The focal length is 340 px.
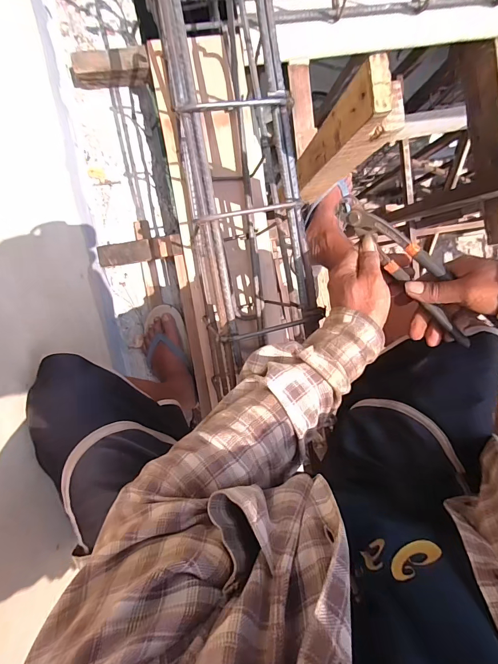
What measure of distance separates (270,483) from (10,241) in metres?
0.436

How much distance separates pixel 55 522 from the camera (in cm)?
43.6

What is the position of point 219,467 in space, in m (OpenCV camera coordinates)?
(-0.026, 0.115, 0.294)

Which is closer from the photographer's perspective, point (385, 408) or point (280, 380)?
point (280, 380)

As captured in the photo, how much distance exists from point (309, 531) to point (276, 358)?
0.596ft

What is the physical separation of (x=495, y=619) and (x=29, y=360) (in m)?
0.512

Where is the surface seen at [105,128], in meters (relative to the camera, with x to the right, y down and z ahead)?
(-0.332, -0.471, 0.798)

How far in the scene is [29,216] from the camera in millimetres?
503

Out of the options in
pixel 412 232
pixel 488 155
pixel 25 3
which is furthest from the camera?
pixel 412 232

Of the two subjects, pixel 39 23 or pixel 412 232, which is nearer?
pixel 39 23

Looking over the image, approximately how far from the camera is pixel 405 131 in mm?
1811

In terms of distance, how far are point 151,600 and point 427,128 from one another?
2116 mm

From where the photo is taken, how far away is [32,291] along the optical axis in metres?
0.482

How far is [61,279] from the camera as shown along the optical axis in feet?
1.901

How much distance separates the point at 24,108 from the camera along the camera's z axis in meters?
0.537

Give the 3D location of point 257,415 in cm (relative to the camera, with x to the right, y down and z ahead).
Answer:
(0.8, 8.0, 32.8)

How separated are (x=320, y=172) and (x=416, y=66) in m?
1.876

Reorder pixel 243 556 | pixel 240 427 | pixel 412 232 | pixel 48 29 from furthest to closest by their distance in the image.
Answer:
pixel 412 232, pixel 48 29, pixel 240 427, pixel 243 556

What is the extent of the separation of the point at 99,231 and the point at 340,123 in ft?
2.037

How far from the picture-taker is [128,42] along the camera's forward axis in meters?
0.848

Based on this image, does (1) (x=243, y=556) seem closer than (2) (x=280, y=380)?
Yes

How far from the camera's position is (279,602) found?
0.189 metres

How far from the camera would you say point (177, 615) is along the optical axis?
0.192m
